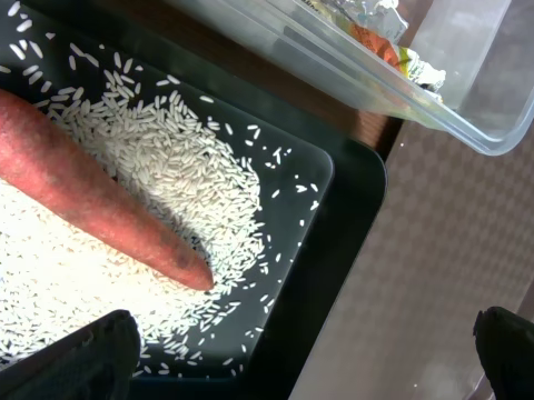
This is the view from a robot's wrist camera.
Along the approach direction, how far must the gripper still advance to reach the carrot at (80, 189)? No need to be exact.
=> Roughly 6 centimeters.
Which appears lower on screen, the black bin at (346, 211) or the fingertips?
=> The fingertips are lower in the photo.
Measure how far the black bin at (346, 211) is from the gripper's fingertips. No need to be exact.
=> That's about 13 centimeters.
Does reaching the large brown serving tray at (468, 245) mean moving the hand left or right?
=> It's right for the large brown serving tray at (468, 245).
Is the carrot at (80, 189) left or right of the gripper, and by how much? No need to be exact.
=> 9 centimeters to the left to line up with the carrot at (80, 189).
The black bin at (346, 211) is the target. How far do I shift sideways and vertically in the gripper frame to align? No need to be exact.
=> The in-plane displacement from the gripper axis to the black bin at (346, 211) amounts to 3 centimeters to the right and 3 centimeters down.
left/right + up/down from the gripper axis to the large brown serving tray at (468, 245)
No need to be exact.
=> To line the gripper up with the large brown serving tray at (468, 245) in its own frame, it should move 15 centimeters to the right and 11 centimeters down.
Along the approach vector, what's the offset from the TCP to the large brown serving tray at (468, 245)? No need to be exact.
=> I'd say 20 centimeters.
